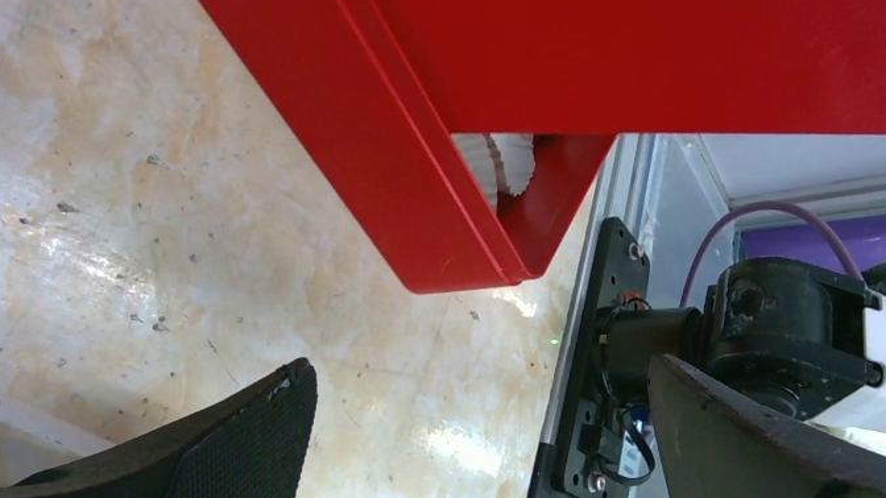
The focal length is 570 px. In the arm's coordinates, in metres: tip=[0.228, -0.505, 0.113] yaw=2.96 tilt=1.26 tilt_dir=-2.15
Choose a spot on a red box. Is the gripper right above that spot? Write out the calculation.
Red box: at (393, 62)
Going straight down, the gripper lands at: (283, 381)
Error right in the image ~ -0.011 m (as if seen from straight overhead; perspective puts the point's pixel right of the landing spot)
Error up in the image ~ 0.096 m
Image right, in the arm's axes = (cos(yaw), sin(yaw)) = (cos(2.96), sin(2.96)) = (-0.984, 0.181)
Image up, in the arm's axes = (-sin(yaw), cos(yaw)) = (-0.181, -0.984)
Move = error right * image right + error up * image up = -0.011 * (-0.984, 0.181) + 0.096 * (-0.181, -0.984) = (-0.007, -0.096) m
New position = tip + move = (0.228, -0.505) + (-0.007, -0.096) = (0.221, -0.601) m
Length of the move = sqrt((-0.007)**2 + (-0.096)**2) = 0.096 m
Lined up (within 0.02 m)? 0.096 >= 0.02, so no
